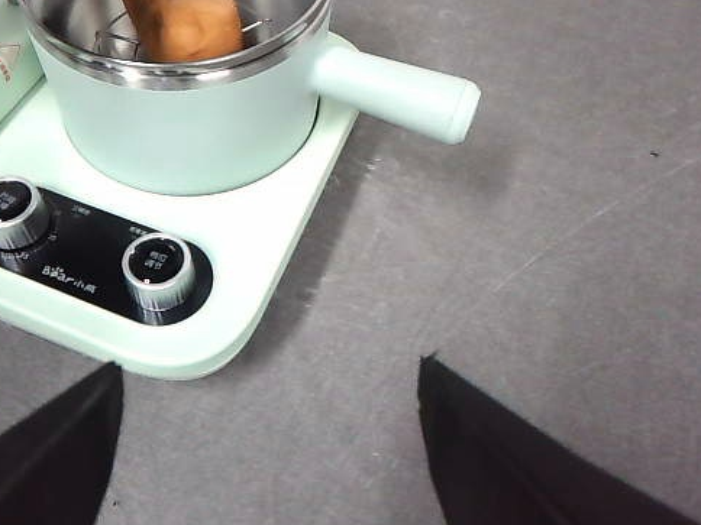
Input: After spinning the image half a turn, is the orange-brown potato on the left-hand side?
[1] yes [2] no
Output: [2]
Input: Is the orange-brown potato closer to the image's right edge than to its left edge?
[1] no [2] yes
Output: [1]
